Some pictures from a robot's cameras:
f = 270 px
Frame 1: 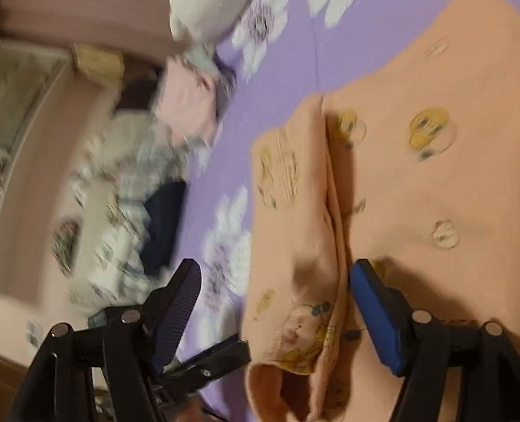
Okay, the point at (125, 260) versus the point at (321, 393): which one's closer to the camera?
The point at (321, 393).
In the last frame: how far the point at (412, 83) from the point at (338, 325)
~14 centimeters.
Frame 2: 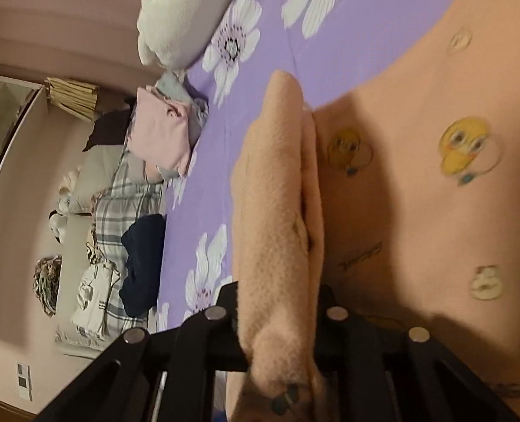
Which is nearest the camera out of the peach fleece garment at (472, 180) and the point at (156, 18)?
The peach fleece garment at (472, 180).
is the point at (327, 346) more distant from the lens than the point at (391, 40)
No.
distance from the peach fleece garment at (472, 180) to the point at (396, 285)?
~5 centimeters.
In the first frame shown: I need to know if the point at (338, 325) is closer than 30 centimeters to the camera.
Yes.
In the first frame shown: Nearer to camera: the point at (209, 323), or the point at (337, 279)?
The point at (337, 279).
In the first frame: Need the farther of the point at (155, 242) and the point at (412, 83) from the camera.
The point at (155, 242).
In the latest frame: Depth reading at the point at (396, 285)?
~9 centimeters.
